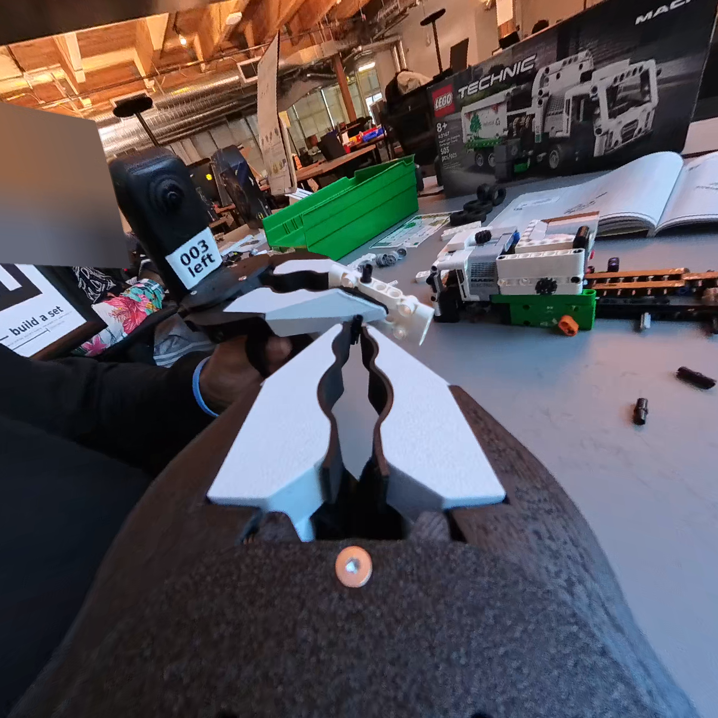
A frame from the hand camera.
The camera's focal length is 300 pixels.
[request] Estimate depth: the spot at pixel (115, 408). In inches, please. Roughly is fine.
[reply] 12 in
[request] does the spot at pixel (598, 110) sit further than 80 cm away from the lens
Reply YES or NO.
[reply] NO
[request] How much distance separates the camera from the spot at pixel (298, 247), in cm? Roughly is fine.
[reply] 57 cm
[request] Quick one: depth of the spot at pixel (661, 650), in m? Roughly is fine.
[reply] 0.11 m
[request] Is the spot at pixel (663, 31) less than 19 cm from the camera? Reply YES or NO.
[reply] NO
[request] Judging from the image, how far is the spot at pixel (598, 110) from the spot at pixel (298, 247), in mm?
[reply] 500 mm
